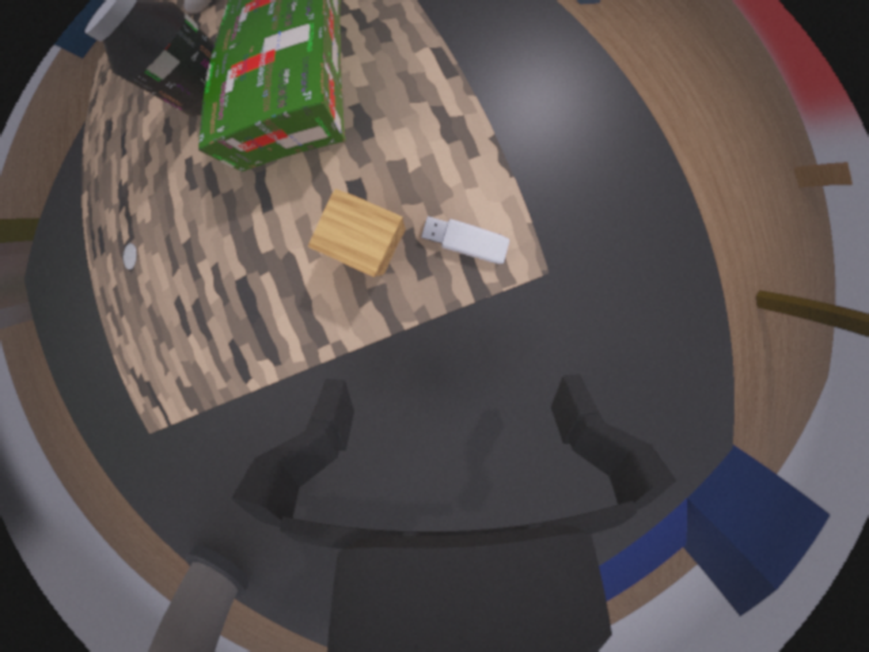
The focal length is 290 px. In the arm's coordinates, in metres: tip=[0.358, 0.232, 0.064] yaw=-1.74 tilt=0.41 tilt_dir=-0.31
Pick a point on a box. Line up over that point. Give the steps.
Box: pixel (273, 82)
Where the gripper would land: (446, 366)
Offset right in the picture ≈ -0.086 m
Offset up in the picture ≈ 0.158 m
Picture right, in the arm's axes = (cos(yaw), sin(yaw)) = (cos(-1.74), sin(-1.74)) = (-0.168, -0.986)
Picture up, in the arm's axes = (-sin(yaw), cos(yaw)) = (0.986, -0.168)
Move = offset right · picture right + offset up · picture up = -0.086 · (-0.168, -0.986) + 0.158 · (0.986, -0.168) = (0.170, 0.058) m
Target = tip + move = (0.358, 0.232) + (0.170, 0.058) = (0.528, 0.290) m
Distance to move = √(0.170² + 0.058²) = 0.180 m
Lined up before the move (within 0.02 m)? 0.180 ≥ 0.02, so no
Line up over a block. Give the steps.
Block: pixel (357, 232)
Where the gripper would land: (446, 366)
Offset right in the picture ≈ -0.041 m
Offset up in the picture ≈ 0.075 m
Picture right, in the arm's axes = (cos(yaw), sin(yaw)) = (cos(-1.74), sin(-1.74)) = (-0.168, -0.986)
Picture up, in the arm's axes = (-sin(yaw), cos(yaw)) = (0.986, -0.168)
Move = offset right · picture right + offset up · picture up = -0.041 · (-0.168, -0.986) + 0.075 · (0.986, -0.168) = (0.081, 0.028) m
Target = tip + move = (0.358, 0.232) + (0.081, 0.028) = (0.439, 0.260) m
Distance to move = √(0.081² + 0.028²) = 0.086 m
Lined up before the move (within 0.02 m)? 0.086 ≥ 0.02, so no
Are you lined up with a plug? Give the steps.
Plug: pixel (466, 239)
Where the gripper would land: (446, 366)
Offset right in the picture ≈ 0.011 m
Offset up in the picture ≈ 0.075 m
Picture right, in the arm's axes = (cos(yaw), sin(yaw)) = (cos(-1.74), sin(-1.74)) = (-0.168, -0.986)
Picture up, in the arm's axes = (-sin(yaw), cos(yaw)) = (0.986, -0.168)
Move = offset right · picture right + offset up · picture up = 0.011 · (-0.168, -0.986) + 0.075 · (0.986, -0.168) = (0.072, -0.023) m
Target = tip + move = (0.358, 0.232) + (0.072, -0.023) = (0.430, 0.209) m
Distance to move = √(0.072² + (-0.023)²) = 0.076 m
Lined up (within 0.02 m)? 0.076 ≥ 0.02, so no
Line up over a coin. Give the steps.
Coin: pixel (131, 256)
Where the gripper would land: (446, 366)
Offset right in the picture ≈ -0.251 m
Offset up in the picture ≈ 0.090 m
Picture right, in the arm's axes = (cos(yaw), sin(yaw)) = (cos(-1.74), sin(-1.74)) = (-0.168, -0.986)
Picture up, in the arm's axes = (-sin(yaw), cos(yaw)) = (0.986, -0.168)
Move = offset right · picture right + offset up · picture up = -0.251 · (-0.168, -0.986) + 0.090 · (0.986, -0.168) = (0.131, 0.232) m
Target = tip + move = (0.358, 0.232) + (0.131, 0.232) = (0.489, 0.464) m
Distance to move = √(0.131² + 0.232²) = 0.266 m
Lined up before the move (within 0.02 m)? 0.266 ≥ 0.02, so no
